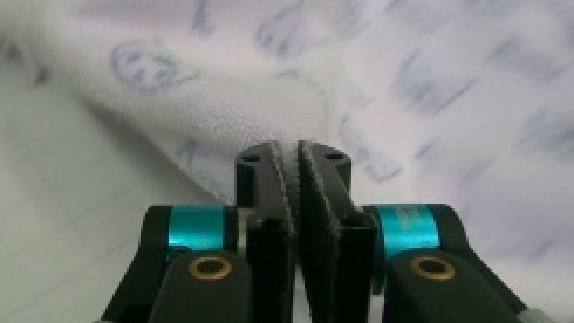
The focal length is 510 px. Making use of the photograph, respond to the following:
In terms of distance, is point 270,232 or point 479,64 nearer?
point 270,232

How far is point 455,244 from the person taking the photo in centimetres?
8.1

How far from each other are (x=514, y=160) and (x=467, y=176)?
22 mm

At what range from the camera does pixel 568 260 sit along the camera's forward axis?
190 millimetres

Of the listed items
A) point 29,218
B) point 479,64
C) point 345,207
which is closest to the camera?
point 345,207

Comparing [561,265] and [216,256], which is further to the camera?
[561,265]

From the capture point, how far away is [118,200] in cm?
19.2

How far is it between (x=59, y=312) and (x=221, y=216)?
11.1 centimetres

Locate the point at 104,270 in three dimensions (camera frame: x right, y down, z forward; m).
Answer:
(-0.065, 0.039, 0.174)

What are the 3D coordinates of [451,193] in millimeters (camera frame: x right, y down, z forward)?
(63, 12, 204)

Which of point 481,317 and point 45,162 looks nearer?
point 481,317

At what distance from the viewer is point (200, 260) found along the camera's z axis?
69mm

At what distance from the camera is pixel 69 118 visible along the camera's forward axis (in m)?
0.217

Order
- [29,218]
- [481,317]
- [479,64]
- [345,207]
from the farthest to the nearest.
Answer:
[479,64]
[29,218]
[345,207]
[481,317]

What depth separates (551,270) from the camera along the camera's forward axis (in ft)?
0.614

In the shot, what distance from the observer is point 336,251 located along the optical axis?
78 millimetres

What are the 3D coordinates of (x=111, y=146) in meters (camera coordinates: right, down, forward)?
(-0.074, -0.006, 0.209)

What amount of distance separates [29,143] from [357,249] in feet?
0.583

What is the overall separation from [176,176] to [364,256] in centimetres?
13.6

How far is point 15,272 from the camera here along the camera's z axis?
171 millimetres

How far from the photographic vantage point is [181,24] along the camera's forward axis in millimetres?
204

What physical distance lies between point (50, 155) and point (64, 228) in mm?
37
